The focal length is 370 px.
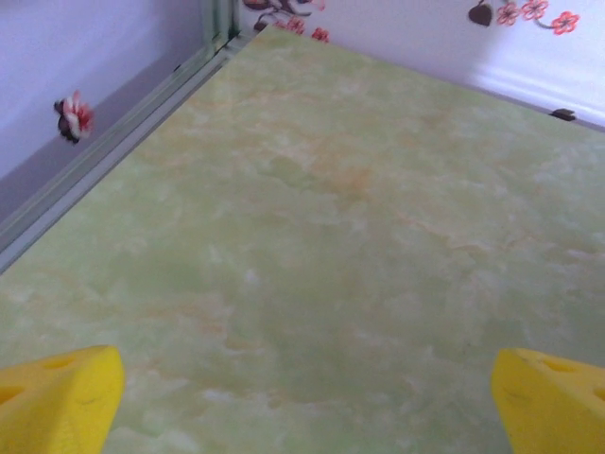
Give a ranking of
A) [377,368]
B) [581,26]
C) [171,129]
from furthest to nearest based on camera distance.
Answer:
[581,26], [171,129], [377,368]

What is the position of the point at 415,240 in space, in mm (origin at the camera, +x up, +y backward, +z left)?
(-10, -268, -81)

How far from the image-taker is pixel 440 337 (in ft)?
0.74

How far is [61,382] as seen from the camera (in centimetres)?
7.2

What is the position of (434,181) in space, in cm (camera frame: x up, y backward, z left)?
(3.8, -30.8, -10.9)

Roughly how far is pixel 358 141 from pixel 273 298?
169 millimetres

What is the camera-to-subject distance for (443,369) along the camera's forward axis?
0.21m

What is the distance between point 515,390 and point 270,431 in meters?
0.14

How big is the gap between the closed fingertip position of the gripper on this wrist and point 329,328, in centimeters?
12.9

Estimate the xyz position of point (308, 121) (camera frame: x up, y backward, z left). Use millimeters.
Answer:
(95, -335, -6)

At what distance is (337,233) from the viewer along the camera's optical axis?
263 mm

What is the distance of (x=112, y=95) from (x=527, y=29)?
40.5 cm

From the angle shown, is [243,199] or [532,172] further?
[532,172]

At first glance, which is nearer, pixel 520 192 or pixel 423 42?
pixel 520 192

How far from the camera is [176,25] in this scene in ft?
1.28

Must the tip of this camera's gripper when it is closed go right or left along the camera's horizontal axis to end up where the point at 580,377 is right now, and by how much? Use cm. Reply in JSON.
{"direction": "right", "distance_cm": 5.4}

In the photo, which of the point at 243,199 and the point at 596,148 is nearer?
the point at 243,199

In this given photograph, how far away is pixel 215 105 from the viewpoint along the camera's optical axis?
33.2 cm

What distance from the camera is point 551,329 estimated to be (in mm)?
238

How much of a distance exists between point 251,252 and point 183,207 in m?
0.06

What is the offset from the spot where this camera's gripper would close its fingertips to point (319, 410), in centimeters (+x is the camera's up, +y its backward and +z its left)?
(-6.6, -9.7, -0.8)

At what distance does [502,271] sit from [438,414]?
11.5cm

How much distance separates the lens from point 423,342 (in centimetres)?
22.2

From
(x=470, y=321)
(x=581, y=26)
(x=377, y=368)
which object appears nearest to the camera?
(x=377, y=368)

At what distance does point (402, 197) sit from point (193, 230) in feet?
0.53

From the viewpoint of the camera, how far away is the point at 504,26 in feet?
1.20

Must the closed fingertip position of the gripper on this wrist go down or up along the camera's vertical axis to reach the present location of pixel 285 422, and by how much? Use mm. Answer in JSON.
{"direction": "down", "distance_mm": 69}
